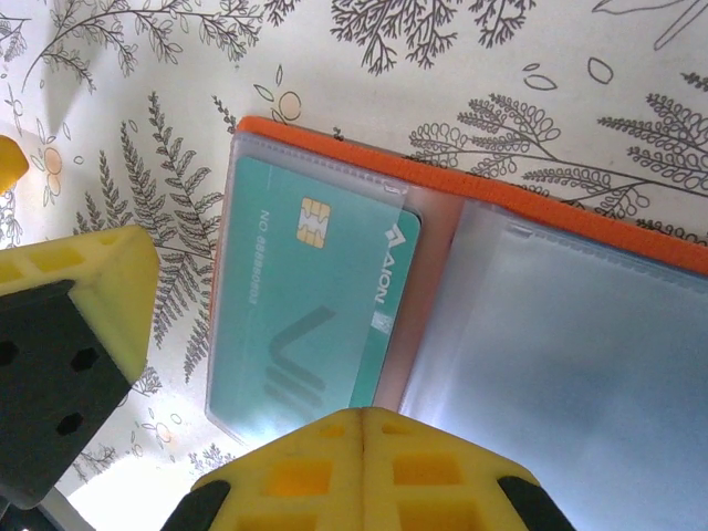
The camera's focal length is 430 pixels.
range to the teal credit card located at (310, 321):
11.3 centimeters
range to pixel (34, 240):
20.0 centimeters
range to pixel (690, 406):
7.8 centimeters
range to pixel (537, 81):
8.4 centimeters
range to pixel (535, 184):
8.9 centimeters
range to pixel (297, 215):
10.7 centimeters
